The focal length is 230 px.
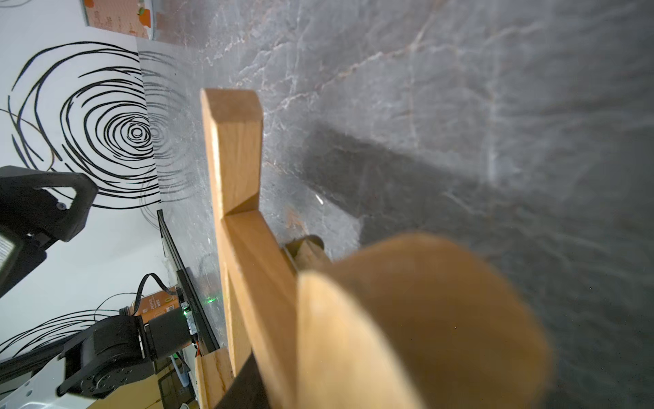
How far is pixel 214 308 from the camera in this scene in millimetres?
308

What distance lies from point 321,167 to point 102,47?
22.10 inches

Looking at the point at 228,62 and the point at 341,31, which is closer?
the point at 341,31

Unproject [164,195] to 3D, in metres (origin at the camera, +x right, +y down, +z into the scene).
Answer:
(-0.312, -0.015, 0.459)

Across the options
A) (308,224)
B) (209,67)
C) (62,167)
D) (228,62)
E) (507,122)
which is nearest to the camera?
(507,122)

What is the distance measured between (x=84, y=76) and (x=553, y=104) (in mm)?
631

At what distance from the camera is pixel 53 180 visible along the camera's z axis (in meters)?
0.17

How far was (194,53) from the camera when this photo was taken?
189 mm

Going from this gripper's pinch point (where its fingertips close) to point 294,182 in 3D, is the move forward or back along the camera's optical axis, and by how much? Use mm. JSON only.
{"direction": "forward", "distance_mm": 20}

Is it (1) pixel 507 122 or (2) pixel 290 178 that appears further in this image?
(2) pixel 290 178

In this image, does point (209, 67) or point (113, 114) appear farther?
point (113, 114)

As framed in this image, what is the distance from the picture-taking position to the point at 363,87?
76 millimetres

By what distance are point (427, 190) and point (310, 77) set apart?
0.06m

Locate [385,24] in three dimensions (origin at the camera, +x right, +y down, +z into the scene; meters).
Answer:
(0.019, -0.049, 0.066)

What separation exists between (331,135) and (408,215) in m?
0.04

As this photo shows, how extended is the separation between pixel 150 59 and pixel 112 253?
0.47m

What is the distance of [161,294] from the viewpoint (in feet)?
1.66

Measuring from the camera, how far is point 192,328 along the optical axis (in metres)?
0.37

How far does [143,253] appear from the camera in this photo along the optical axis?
0.61 metres

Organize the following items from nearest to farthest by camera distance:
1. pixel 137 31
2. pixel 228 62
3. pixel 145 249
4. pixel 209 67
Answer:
1. pixel 228 62
2. pixel 209 67
3. pixel 137 31
4. pixel 145 249

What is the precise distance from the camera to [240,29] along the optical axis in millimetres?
127

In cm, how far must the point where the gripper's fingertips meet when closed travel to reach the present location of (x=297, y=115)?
8.9

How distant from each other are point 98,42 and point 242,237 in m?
0.57

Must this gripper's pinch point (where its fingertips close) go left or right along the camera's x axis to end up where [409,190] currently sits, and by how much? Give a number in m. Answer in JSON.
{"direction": "right", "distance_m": 0.027}

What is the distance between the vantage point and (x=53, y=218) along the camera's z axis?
192mm

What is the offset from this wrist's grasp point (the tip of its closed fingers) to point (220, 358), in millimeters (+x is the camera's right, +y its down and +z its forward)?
(-99, 92, 130)

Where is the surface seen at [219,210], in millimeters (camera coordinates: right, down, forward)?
(-34, 2, 77)
